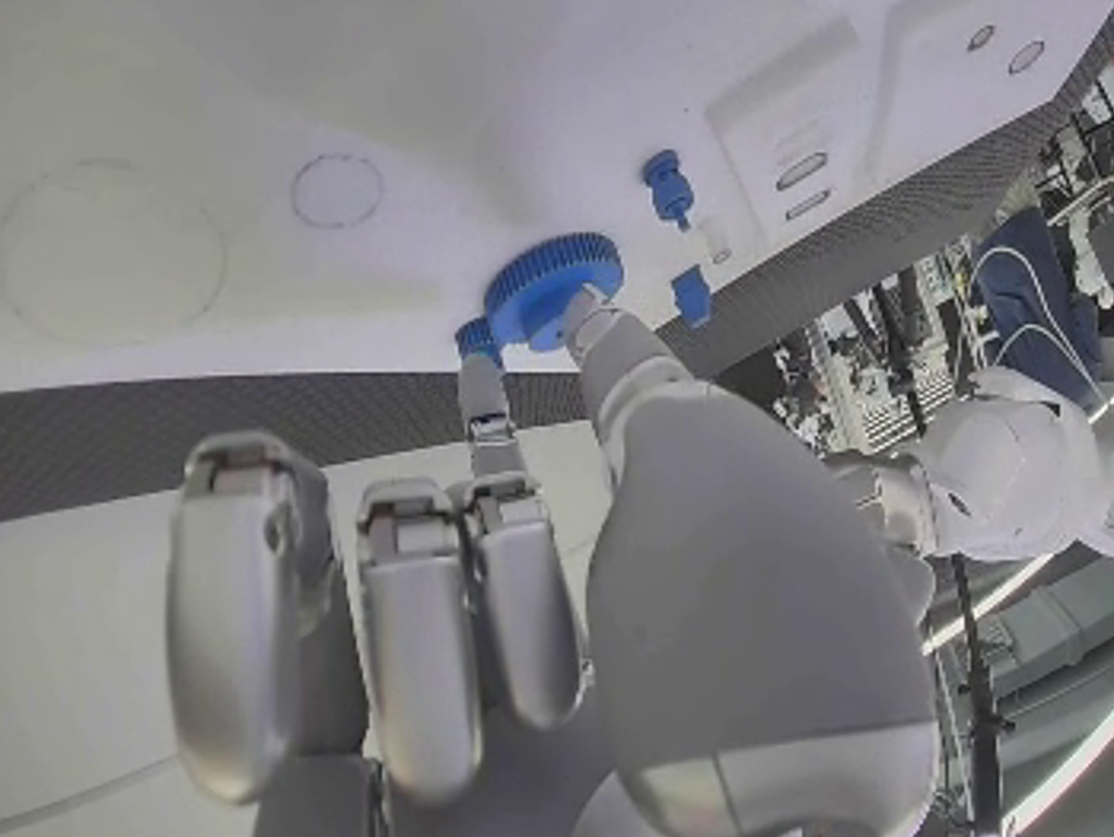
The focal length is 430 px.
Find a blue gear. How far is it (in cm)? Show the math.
Location: (526, 297)
Endpoints: (496, 340), (602, 239)
Size in the image = √((602 − 496)² + (340 − 239)²) = 146 px
Actual size ≈ 5.5 cm
Distance from the camera = focal length × actual size ÷ size in the image = 430 × 5.5 ÷ 146 = 16.2 cm
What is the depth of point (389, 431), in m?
0.28
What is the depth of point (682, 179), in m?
0.13
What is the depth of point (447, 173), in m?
0.10
